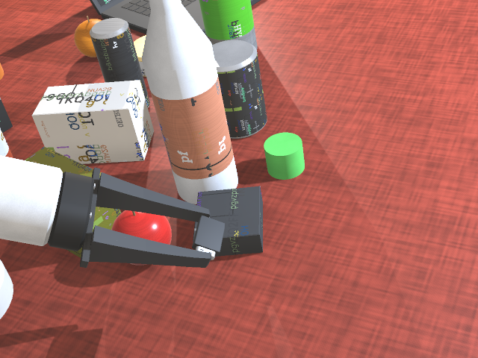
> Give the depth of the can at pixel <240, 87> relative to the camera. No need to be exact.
87 centimetres.
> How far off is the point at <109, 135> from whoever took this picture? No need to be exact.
89 centimetres.
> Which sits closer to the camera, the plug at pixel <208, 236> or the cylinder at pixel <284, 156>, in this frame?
The plug.
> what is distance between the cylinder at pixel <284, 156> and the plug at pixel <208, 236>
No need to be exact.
22 centimetres.
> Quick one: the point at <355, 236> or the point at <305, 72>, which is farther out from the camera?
The point at <305, 72>.
